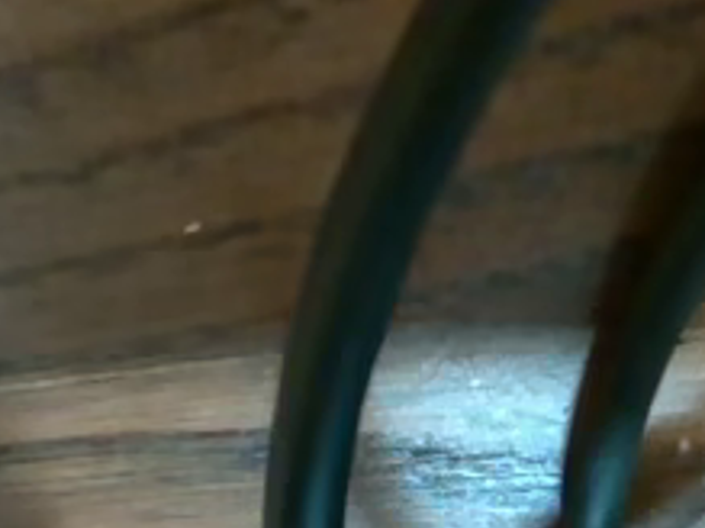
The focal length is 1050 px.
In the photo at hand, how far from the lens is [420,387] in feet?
0.23

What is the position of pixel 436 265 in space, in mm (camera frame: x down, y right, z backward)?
(0, 5, -66)

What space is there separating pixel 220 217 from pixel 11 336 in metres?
0.02

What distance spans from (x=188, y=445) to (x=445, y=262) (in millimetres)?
25

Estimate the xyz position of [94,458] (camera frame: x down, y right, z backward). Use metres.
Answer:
(0.014, -0.019, -0.078)

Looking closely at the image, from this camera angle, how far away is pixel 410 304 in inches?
2.67

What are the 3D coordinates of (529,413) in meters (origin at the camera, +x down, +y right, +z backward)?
(0.010, 0.012, -0.072)

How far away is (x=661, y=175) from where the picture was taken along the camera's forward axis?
0.201 ft

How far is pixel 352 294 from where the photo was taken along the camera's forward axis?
0.07 m

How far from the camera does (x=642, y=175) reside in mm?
61

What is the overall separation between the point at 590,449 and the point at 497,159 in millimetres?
23

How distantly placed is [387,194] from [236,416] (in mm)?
22

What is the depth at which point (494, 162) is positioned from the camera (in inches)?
2.44

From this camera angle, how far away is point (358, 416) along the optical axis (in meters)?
0.07

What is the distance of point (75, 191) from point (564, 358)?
0.03 metres

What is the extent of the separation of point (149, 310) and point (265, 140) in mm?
15

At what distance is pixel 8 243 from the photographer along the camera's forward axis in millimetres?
69

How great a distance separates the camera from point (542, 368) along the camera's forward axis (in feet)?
0.23
